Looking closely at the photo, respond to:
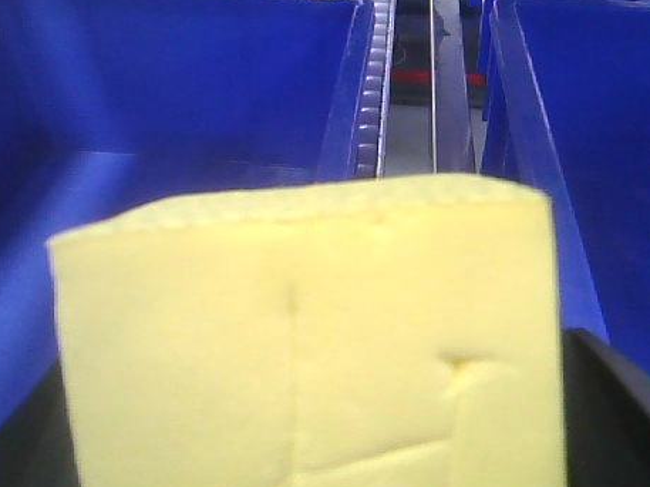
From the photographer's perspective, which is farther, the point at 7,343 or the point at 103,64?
the point at 103,64

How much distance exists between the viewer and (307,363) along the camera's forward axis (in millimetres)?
82

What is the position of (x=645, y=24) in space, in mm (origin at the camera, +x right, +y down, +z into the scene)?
(252, -172, 544)

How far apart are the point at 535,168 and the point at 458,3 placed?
606 mm

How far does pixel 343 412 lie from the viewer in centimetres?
8.3

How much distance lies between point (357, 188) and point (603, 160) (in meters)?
0.60

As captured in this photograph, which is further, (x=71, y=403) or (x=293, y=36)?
(x=293, y=36)

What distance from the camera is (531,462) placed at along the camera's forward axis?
0.09m

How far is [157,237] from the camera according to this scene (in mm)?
78

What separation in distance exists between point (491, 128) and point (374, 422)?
1.559 ft

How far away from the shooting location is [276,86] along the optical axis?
62.6cm

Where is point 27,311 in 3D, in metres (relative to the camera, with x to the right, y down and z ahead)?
(-0.221, 0.050, 0.534)

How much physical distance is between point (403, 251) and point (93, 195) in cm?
60.3

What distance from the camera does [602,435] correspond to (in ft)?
0.32

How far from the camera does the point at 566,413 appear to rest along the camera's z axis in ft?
0.35

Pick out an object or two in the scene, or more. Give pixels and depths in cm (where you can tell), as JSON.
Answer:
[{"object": "roller track", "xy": [371, 83]}, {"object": "block", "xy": [302, 282], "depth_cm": 8.0}]

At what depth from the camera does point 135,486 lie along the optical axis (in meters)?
0.08
